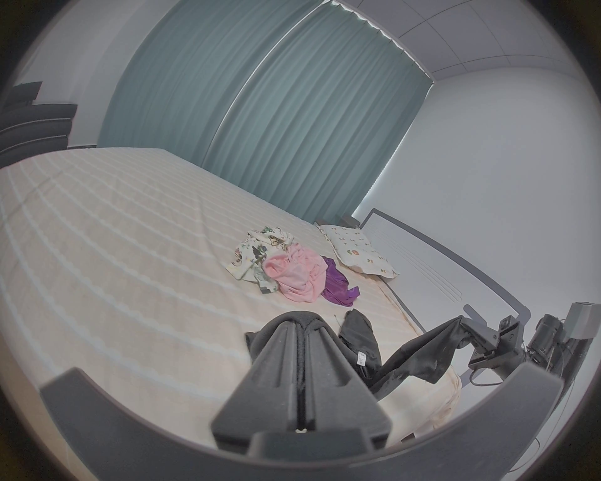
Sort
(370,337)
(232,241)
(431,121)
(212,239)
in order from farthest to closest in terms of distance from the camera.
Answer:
(431,121) → (232,241) → (212,239) → (370,337)

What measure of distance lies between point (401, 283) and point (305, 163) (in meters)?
1.372

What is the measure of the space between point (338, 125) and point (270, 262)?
5.421 feet

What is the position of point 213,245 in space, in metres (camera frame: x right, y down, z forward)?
(-0.259, 0.014, 0.450)

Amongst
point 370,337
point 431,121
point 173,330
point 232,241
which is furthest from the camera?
point 431,121

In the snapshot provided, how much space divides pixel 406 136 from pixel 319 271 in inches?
77.48

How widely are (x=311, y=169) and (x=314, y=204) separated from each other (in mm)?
384

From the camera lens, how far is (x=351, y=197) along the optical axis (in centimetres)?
180.4

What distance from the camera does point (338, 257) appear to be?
38.03 inches

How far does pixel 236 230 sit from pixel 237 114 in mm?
1364

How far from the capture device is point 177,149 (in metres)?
1.281

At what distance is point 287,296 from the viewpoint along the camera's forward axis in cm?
44.3

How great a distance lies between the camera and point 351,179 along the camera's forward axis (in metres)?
1.710

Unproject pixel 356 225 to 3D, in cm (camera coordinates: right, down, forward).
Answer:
(58.8, -15.6, 163.5)

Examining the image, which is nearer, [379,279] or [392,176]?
[379,279]

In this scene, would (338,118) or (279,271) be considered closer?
(279,271)

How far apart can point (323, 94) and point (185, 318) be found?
6.338 feet

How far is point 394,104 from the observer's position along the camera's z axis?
1.341 m

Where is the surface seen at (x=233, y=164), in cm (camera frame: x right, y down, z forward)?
(-66.1, -75.1, 145.7)

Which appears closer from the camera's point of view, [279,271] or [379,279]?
[279,271]

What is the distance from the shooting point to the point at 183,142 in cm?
126.5

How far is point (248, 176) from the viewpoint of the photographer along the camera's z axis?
1.535 meters

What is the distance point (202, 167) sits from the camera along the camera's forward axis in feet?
4.619
